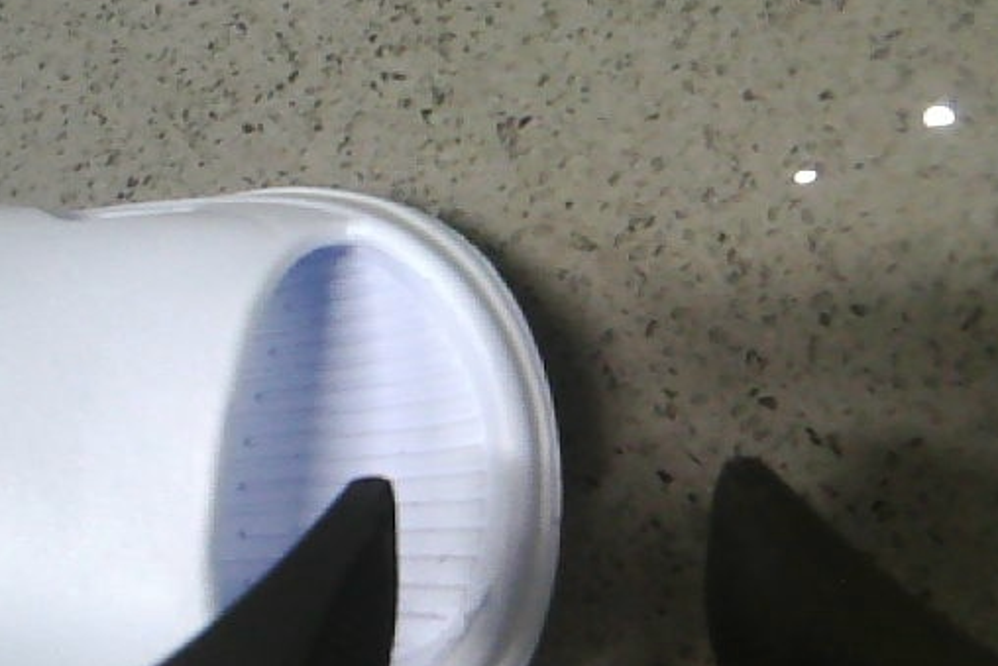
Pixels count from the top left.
Prompt: How far do the arm's fingertips sit from the slipper near (160, 384), in cm? Answer in JSON.
Response: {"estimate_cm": 7.4}

